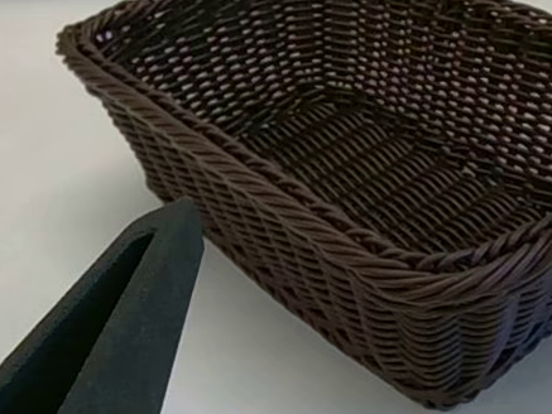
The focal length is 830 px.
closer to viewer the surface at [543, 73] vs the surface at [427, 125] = The surface at [543, 73]
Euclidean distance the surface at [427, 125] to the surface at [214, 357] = 22.5 cm
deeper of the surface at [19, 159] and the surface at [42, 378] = The surface at [19, 159]
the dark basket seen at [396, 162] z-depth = 53.7 cm
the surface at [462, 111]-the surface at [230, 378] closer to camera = The surface at [230, 378]
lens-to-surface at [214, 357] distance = 43.1 cm
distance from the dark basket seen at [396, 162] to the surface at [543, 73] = 11.4 cm
